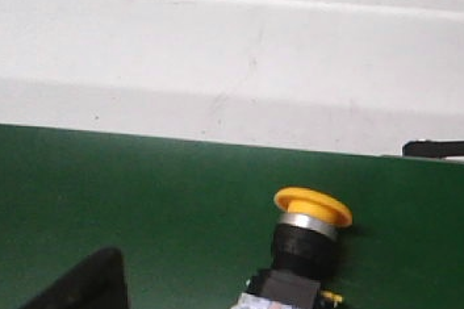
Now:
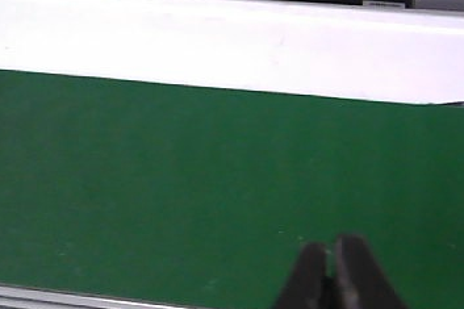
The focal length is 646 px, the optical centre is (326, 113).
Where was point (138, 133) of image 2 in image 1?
[83, 208]
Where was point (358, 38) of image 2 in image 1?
[348, 29]
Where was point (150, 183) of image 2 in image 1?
hidden
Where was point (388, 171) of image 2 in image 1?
[374, 259]
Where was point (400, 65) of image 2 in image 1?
[396, 65]
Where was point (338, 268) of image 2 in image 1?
on the gripper
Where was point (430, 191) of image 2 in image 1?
[422, 288]
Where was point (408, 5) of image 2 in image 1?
out of view
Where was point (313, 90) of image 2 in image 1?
[296, 101]
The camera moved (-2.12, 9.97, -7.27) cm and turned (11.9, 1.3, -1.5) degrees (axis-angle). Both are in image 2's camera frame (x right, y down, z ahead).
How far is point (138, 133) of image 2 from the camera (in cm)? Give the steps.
Match in image 1: (83, 208)
Lens distortion: small
Corrected for the turn = (83, 208) rotated by (-11.9, -1.3, 1.5) degrees = (48, 346)
Disparity in y = 346 - 133 = 213 px
Pixels from centre = 346 - 113 = 233 px
Depth = (focal length * move down - pixels from centre * move ahead) / disparity = (646 * 9.97 - 233 * (-7.27)) / 213 = (6440.62 - (-1693.91)) / 213 = 8134.53 / 213 = 38.2 cm
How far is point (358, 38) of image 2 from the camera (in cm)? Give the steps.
Match in image 1: (348, 29)
Lens distortion: small
Corrected for the turn = (348, 29) rotated by (-11.9, -1.3, 1.5) degrees = (334, 164)
Disparity in y = 164 - 38 = 126 px
Pixels from centre = 164 - 113 = 51 px
Depth = (focal length * move down - pixels from centre * move ahead) / disparity = (646 * 9.97 - 51 * (-7.27)) / 126 = (6440.62 - (-370.77)) / 126 = 6811.39 / 126 = 54.1 cm
